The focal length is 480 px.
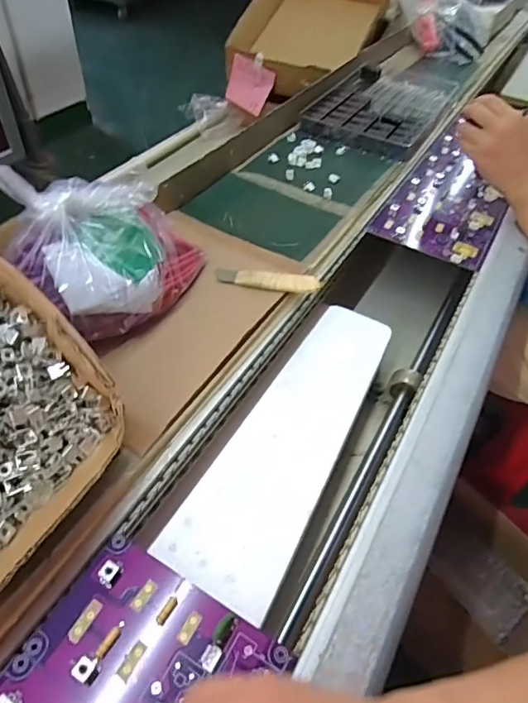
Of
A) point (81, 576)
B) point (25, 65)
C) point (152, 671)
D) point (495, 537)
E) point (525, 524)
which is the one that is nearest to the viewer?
point (152, 671)

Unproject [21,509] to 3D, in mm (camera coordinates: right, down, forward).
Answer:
(-153, 100, 303)

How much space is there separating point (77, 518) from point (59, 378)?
0.323 feet

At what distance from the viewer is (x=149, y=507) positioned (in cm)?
36.7

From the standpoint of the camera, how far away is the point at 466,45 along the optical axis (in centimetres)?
113.7

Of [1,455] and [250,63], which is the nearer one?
[1,455]

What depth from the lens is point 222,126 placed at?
103.6cm

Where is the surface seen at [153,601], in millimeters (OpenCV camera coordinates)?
(-71, 162, 310)

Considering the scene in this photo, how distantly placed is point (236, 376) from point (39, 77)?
2.439m

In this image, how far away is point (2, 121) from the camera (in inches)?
73.88

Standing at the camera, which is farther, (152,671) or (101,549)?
(101,549)

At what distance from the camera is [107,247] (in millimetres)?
411

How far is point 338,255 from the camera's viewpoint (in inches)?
22.44

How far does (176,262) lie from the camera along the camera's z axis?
0.462 meters

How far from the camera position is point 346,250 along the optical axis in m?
0.584

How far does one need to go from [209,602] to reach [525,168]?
59.5cm

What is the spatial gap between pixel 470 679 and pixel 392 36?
1.351m

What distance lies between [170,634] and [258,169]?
0.574 metres

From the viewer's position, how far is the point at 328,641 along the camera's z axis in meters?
0.292

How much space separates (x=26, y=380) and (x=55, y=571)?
0.127 m

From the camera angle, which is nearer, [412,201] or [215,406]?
[215,406]

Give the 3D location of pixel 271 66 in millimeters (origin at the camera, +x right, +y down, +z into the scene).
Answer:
(14, -555, 934)

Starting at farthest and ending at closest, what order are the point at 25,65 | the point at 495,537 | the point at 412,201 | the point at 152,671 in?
the point at 25,65
the point at 495,537
the point at 412,201
the point at 152,671
